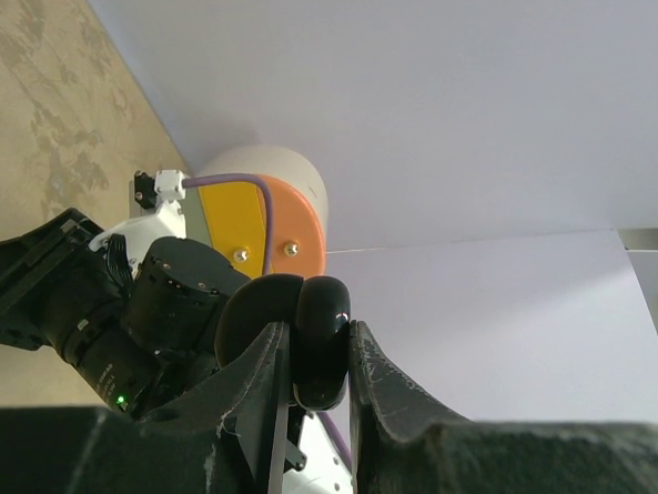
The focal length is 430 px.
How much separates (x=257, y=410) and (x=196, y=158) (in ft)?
2.560

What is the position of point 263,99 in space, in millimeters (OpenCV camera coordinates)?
(-105, -237, 701)

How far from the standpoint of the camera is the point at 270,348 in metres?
0.111

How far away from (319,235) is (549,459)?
59.0 centimetres

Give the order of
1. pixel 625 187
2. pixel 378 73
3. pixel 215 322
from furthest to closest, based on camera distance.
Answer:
pixel 625 187 → pixel 378 73 → pixel 215 322

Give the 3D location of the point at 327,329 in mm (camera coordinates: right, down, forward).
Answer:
(0, 26, 139)

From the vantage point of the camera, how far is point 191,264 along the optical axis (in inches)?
10.18

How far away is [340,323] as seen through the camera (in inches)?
5.55

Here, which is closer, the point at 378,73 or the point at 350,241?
the point at 378,73

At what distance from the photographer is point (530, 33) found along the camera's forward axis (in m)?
0.604

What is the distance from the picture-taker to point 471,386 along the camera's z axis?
899 millimetres

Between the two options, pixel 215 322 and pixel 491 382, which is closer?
pixel 215 322

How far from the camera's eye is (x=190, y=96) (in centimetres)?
69.5

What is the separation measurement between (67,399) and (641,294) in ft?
3.592

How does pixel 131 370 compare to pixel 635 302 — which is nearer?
pixel 131 370

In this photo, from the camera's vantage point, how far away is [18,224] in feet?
1.347

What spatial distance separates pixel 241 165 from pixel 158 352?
40.4 centimetres

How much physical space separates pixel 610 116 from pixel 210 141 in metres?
0.699

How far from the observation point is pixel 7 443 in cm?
3.3

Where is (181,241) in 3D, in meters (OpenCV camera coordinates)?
(-0.093, -0.003, 0.274)

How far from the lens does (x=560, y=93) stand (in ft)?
2.262

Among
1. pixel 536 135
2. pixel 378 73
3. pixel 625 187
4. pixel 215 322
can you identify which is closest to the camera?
pixel 215 322

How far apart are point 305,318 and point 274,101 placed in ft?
2.052
